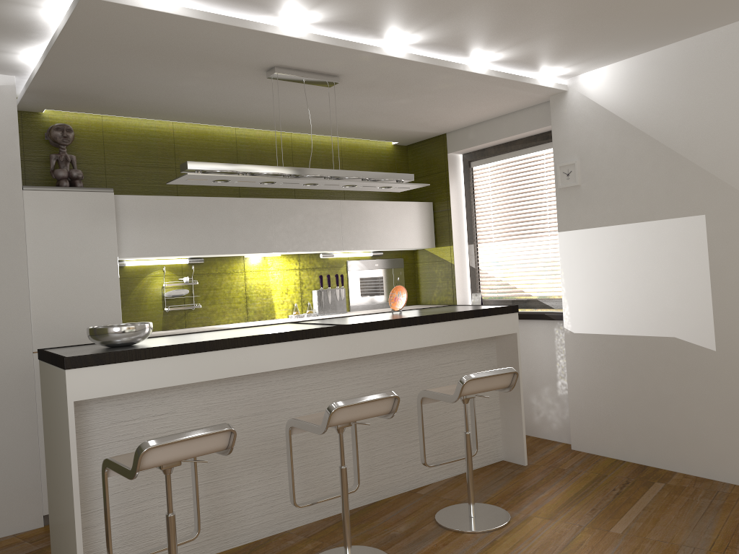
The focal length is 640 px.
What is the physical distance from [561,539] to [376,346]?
1414 mm

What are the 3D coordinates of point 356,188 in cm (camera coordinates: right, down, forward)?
(-9, -59, 424)

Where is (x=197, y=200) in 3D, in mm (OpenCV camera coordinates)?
(-1262, -563, 4692)

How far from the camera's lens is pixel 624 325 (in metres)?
4.42

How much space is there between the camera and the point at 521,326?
530 cm

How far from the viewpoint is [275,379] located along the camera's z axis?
3596 mm

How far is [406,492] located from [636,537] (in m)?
1.42

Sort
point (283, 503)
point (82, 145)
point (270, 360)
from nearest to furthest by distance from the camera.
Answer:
point (270, 360) → point (283, 503) → point (82, 145)

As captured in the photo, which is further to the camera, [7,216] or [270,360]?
[7,216]

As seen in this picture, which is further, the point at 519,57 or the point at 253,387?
the point at 519,57

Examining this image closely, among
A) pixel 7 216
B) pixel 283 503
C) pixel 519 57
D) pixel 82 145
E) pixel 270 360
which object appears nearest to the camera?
pixel 270 360

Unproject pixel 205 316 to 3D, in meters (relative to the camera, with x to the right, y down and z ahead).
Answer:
(-1.29, 0.31, 5.05)

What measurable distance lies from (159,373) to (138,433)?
37 centimetres

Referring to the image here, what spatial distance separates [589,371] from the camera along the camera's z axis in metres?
4.66

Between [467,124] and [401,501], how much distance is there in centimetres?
323

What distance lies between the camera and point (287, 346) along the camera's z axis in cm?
342

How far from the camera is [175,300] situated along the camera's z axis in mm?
4904

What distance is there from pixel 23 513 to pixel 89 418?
135 cm

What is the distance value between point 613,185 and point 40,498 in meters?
4.23

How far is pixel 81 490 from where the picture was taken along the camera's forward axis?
2980 millimetres

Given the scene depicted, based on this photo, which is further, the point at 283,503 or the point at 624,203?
the point at 624,203

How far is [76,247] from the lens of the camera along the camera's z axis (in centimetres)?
407

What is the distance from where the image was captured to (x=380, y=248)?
18.6 feet
